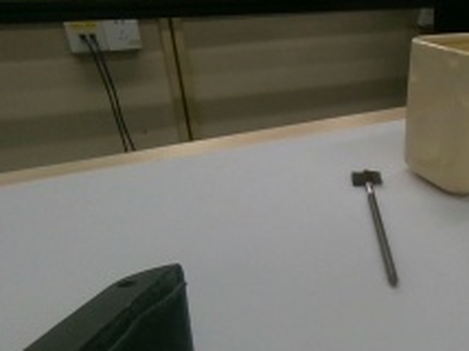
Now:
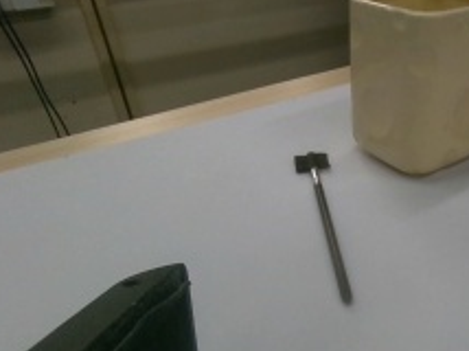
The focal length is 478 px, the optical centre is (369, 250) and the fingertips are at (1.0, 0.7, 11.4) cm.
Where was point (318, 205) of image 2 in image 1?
[371, 211]
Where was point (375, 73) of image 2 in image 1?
[429, 103]
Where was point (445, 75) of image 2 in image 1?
out of view
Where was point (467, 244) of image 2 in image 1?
out of view
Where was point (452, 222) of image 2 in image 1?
out of view
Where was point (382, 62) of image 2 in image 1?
[435, 94]
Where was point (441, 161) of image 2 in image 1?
out of view
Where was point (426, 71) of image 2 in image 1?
out of view
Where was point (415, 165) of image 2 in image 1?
[458, 185]
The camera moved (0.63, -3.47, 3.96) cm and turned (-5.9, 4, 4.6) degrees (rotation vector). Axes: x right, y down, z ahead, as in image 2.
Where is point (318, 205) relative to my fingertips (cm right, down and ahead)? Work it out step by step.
Same point in image 1: (371, 211)
Lens distortion: small
With the camera's turn undone = (371, 211) rotated by (5.9, -4, -4.6) degrees = (332, 162)
Parallax in y = 162 - 205 = -43 px
Pixels from centre = 162 - 250 = -88 px
Depth = (focal length * move down - pixels from centre * move ahead) / parallax = (478 * (-3.47) - (-88) * 3.96) / (-43) = (-1658.66 - (-348.48)) / (-43) = -1310.18 / (-43) = 30.5 cm
Right of the camera = (x - centre x) * depth / focal length = (318 - 369) * 30.5 / 478 = -3.3 cm
Down from the camera = (y - centre y) * depth / focal length = (205 - 250) * 30.5 / 478 = -2.9 cm
Offset = (right, down, depth) - fingertips = (-3.3, -2.9, 30.5) - (1.0, 0.7, 11.4) = (-4.3, -3.6, 19.1) cm
If I closed now, would that point be between the fingertips? no
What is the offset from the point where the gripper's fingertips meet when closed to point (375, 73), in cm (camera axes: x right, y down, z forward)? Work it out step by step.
Same point in image 1: (429, 103)
Lens distortion: small
With the camera's turn undone = (429, 103) rotated by (5.9, -4, -4.6) degrees = (383, 45)
Parallax in y = 45 - 73 = -28 px
Pixels from centre = 45 - 250 = -205 px
Depth = (focal length * move down - pixels from centre * move ahead) / parallax = (478 * (-3.47) - (-205) * 3.96) / (-28) = (-1658.66 - (-811.8)) / (-28) = -846.86 / (-28) = 30.2 cm
Right of the camera = (x - centre x) * depth / focal length = (375 - 369) * 30.2 / 478 = 0.4 cm
Down from the camera = (y - centre y) * depth / focal length = (73 - 250) * 30.2 / 478 = -11.2 cm
Offset = (right, down, depth) - fingertips = (0.4, -11.2, 30.2) - (1.0, 0.7, 11.4) = (-0.6, -11.9, 18.8) cm
If I closed now, would that point be between the fingertips? no
